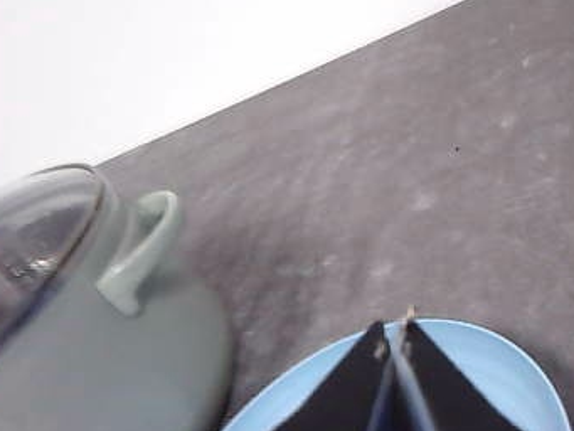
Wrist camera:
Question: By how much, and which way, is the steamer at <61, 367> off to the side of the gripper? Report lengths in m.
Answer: 0.148 meters left, roughly.

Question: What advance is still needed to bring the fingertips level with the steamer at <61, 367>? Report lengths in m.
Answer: It's 0.174 meters.

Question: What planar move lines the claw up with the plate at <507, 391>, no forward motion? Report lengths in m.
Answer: Roughly 0.051 meters right and 0.132 meters down.

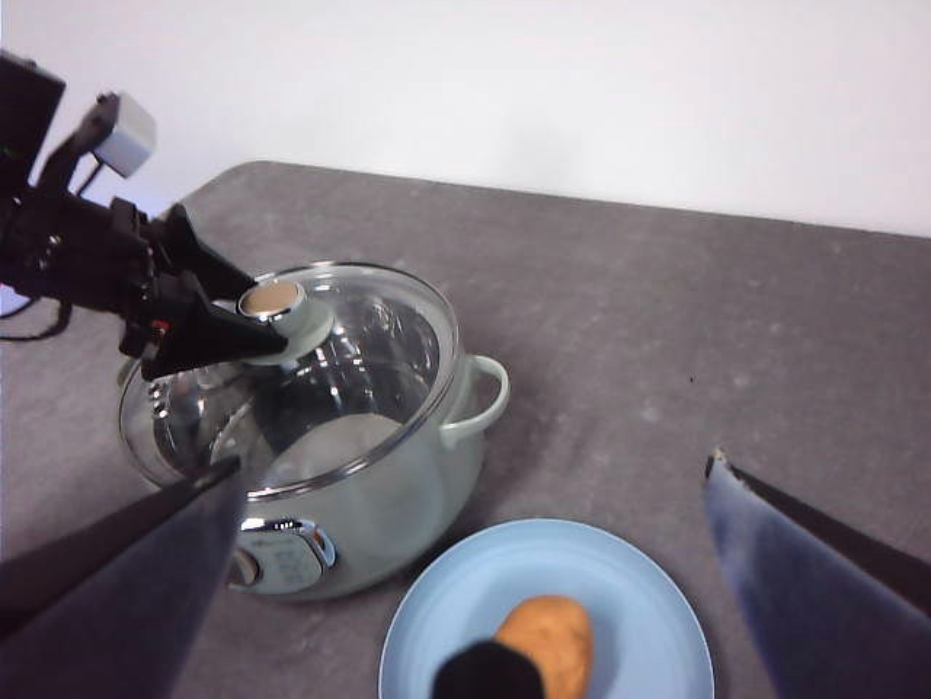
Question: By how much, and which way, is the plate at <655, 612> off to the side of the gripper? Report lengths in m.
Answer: 0.117 meters right, roughly.

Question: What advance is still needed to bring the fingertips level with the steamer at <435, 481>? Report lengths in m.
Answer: It's 0.263 meters.

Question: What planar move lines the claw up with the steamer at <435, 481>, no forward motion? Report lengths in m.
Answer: Roughly 0.027 meters left and 0.171 meters down.

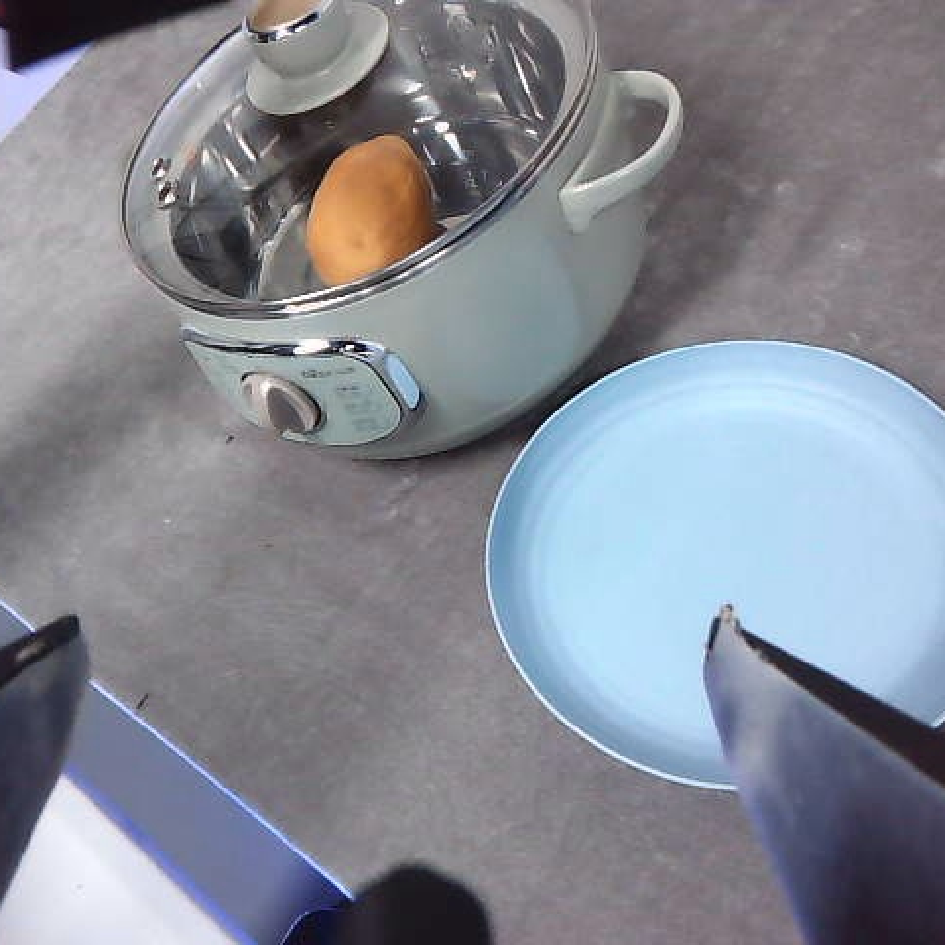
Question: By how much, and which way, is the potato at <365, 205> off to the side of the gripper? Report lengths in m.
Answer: 0.016 meters left, roughly.

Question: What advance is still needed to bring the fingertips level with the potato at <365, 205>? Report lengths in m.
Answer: It's 0.336 meters.

